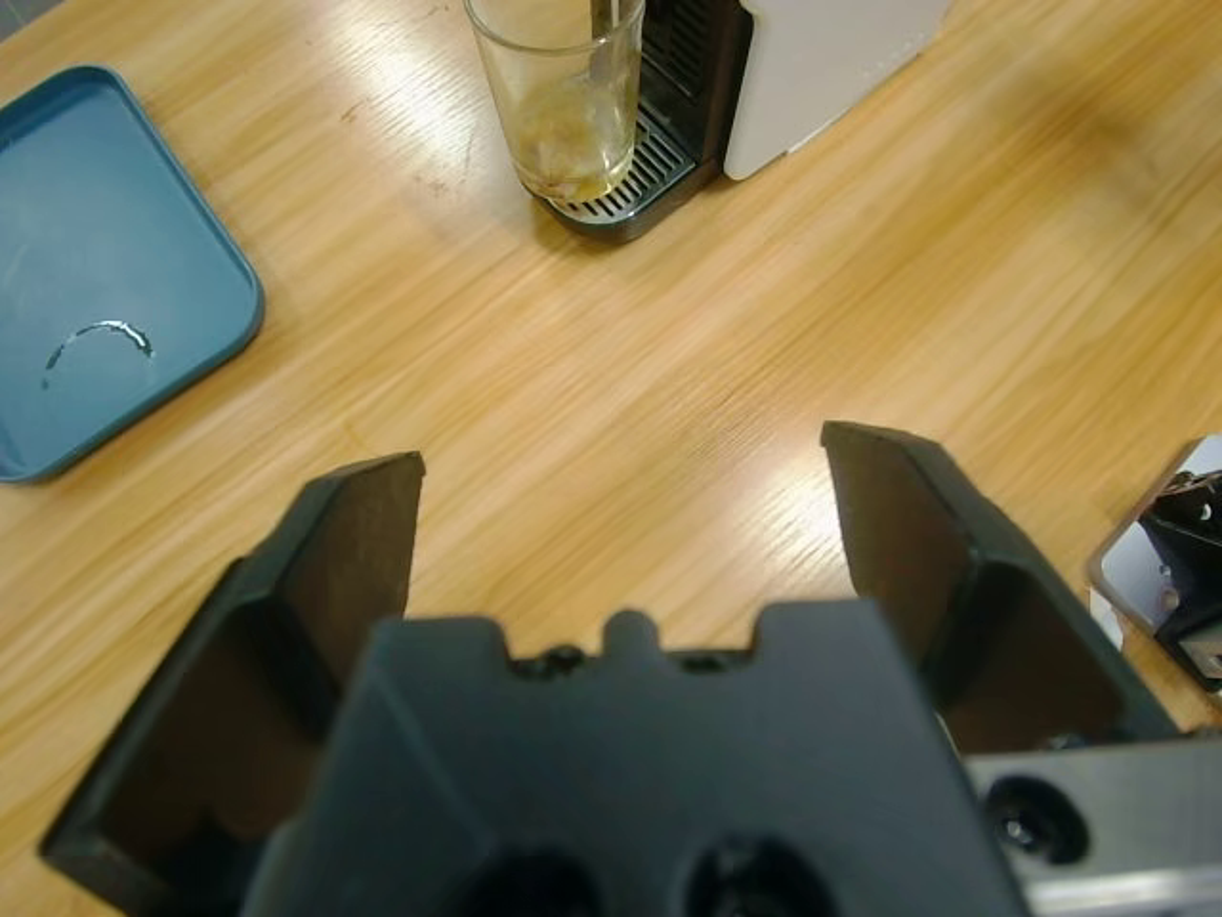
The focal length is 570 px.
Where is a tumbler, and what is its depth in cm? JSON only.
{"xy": [558, 86], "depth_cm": 22.8}
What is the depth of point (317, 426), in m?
0.292
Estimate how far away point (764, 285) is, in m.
0.314
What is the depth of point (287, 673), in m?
0.077
